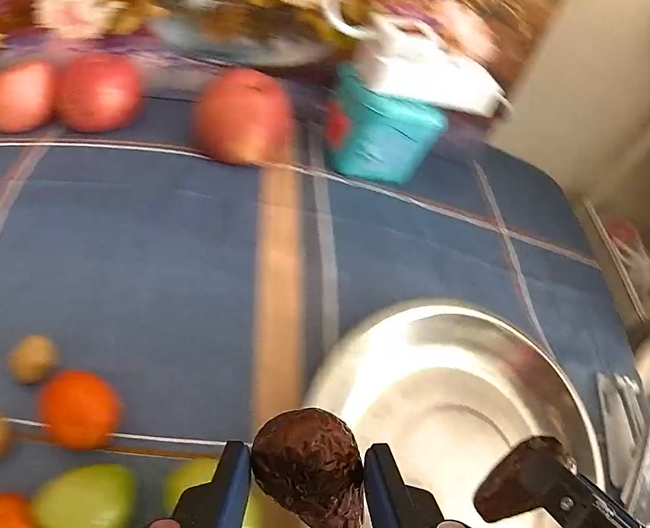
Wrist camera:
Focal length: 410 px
Along the viewing direction, how far away is point 204,76? I need it in millimeters. A rough figure will do. Reply in plain English.
Approximately 342 mm.

How far does the camera sit from the teal box seen at 386,137? I need it in millimeters. A rough figure will do. Reply in plain English. It may not be in the frame, in which case answer 'unknown'.
About 318 mm from the camera.

How far is the dark wrinkled fruit seen at 313,486 from where the picture was taken? I need it in millimeters. A rough figure will do. Reply in plain English. It may not be in the frame, in which case answer 'unknown'.
That's 101 mm.

Can you tell how far the steel bowl seen at 462,343 is from the camera? I need it in millimeters. A rough figure will do. Reply in plain English. It may not be in the frame, in which case answer 'unknown'.
262 mm, roughly.

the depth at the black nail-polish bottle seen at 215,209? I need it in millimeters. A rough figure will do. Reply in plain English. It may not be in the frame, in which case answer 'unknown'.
unknown

